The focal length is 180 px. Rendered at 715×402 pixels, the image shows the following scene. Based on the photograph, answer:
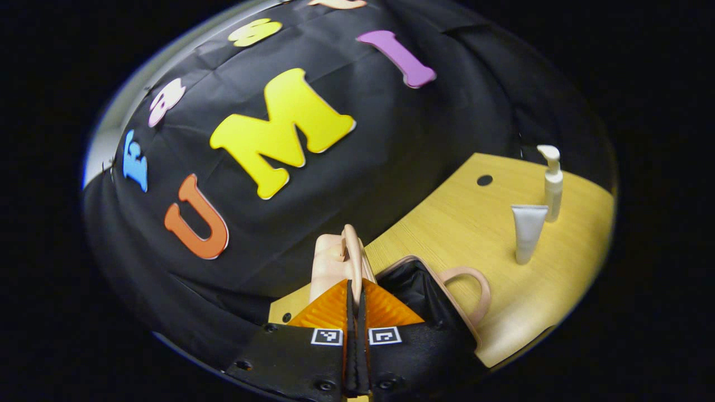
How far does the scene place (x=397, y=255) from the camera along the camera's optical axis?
0.44m

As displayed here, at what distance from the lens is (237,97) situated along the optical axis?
0.32 metres

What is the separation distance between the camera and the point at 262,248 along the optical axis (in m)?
0.48

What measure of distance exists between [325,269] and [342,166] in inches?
12.95

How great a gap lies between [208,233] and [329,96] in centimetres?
61.8

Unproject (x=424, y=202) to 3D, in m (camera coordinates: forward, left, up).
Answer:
(0.540, -0.219, 0.000)

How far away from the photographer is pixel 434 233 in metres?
0.43

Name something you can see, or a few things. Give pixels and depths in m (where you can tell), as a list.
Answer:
- pump bottle (551,182)
- tube (528,229)
- case lid (329,262)
- table (475,223): 0.360 m

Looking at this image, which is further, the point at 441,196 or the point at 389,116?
the point at 441,196

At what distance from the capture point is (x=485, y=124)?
1.471ft

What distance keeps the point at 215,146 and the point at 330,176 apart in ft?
1.19

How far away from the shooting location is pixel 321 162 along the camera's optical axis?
42.7cm

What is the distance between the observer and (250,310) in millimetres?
565

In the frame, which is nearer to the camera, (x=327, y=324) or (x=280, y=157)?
(x=327, y=324)

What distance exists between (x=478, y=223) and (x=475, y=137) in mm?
360

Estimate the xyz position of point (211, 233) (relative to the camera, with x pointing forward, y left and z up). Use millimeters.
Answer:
(441, 488, -115)

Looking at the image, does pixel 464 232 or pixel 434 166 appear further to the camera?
pixel 434 166

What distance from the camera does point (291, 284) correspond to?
21.43 inches
